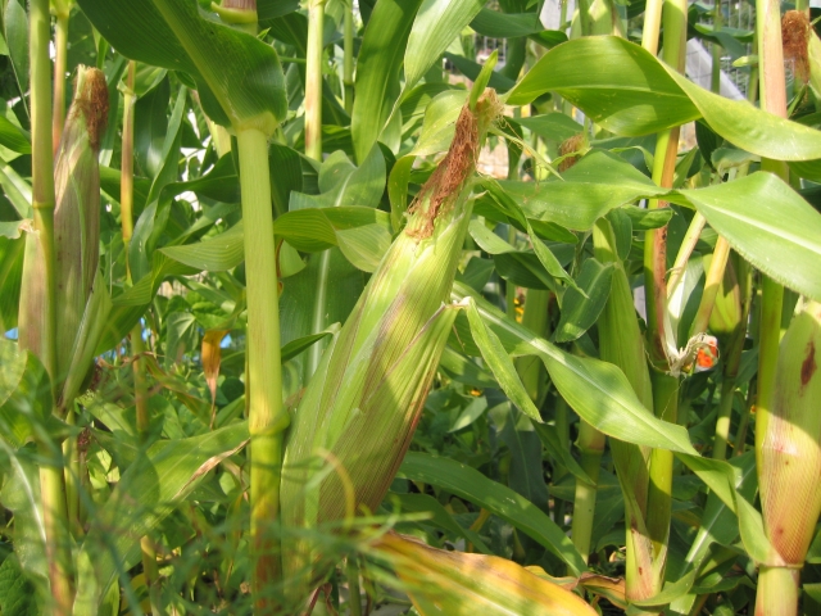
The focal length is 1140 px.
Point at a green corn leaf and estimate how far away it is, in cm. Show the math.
Pixel: (584, 383)
Edge pixels: (456, 290), (694, 452)
Span in pixels = √((694 − 456)² + (452 − 290)²) = 288 px
Physical span ≈ 15.0 cm
Depth = focal length × physical span / span in pixels = 1140 × 15.0 / 288 = 59.4 cm
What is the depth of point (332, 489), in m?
0.545
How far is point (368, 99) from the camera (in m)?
0.764
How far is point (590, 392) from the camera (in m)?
0.595
